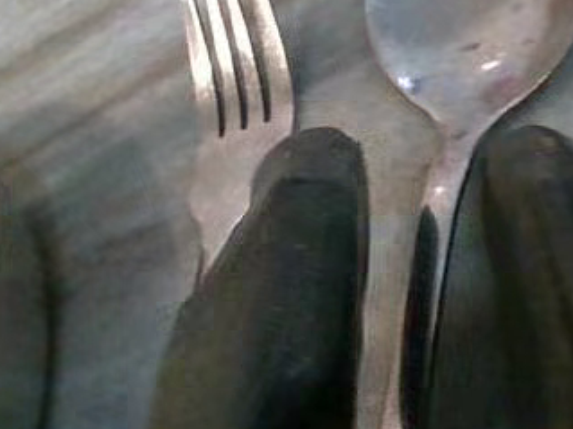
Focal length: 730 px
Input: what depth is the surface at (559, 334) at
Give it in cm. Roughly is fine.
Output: Maybe 6 cm.
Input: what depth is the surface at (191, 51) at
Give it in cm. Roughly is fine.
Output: Maybe 15 cm.
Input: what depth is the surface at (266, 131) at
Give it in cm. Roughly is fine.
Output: Maybe 13 cm.
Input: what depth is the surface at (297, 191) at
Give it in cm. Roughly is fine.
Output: Maybe 8 cm.
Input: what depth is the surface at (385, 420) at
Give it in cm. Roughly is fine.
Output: Maybe 10 cm.
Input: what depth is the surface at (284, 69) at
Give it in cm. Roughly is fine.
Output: Maybe 13 cm.
